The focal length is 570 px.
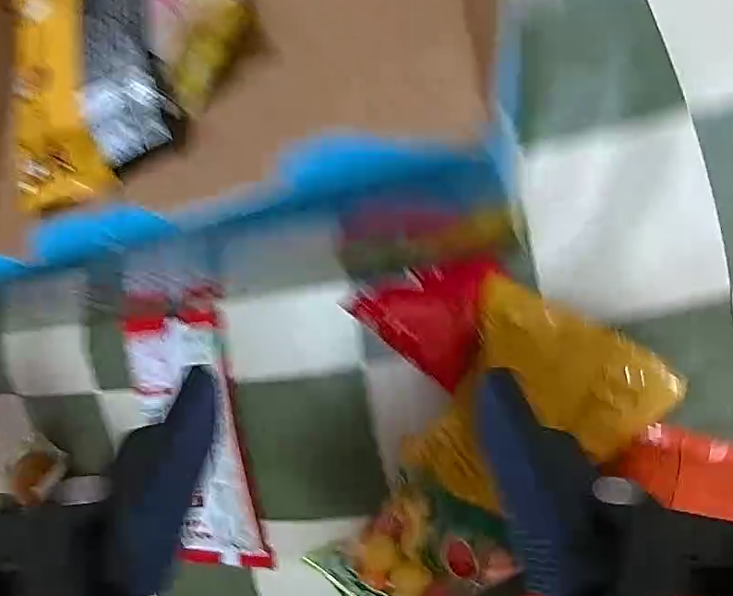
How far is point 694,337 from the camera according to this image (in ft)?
0.662

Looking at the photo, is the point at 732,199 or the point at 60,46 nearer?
the point at 732,199

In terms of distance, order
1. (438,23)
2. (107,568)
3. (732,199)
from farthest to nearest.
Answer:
(438,23), (732,199), (107,568)

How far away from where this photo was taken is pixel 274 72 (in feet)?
0.921

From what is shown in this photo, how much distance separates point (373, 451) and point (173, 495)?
169mm

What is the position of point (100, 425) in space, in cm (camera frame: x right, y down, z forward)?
(-15.0, 7.6, 29.5)

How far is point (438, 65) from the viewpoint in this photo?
0.250m

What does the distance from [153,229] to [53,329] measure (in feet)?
0.675

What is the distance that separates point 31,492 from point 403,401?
0.779ft

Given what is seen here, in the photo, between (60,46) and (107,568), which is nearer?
(107,568)

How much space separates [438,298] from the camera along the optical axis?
0.759 ft

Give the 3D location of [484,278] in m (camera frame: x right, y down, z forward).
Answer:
(0.047, -0.007, 0.227)

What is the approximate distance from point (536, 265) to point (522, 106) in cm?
6.9

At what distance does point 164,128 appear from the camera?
28.0cm

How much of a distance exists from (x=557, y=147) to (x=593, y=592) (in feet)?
0.641

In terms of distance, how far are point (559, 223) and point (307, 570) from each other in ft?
0.658

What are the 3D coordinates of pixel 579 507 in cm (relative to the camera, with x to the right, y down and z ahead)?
(3.3, 3.3, 8.0)

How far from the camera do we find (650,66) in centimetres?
21.1

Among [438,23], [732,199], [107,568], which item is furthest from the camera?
[438,23]

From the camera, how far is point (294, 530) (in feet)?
0.861

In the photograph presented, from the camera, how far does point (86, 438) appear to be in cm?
29.8

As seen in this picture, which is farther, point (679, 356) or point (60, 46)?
point (60, 46)

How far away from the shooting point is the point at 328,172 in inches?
4.89
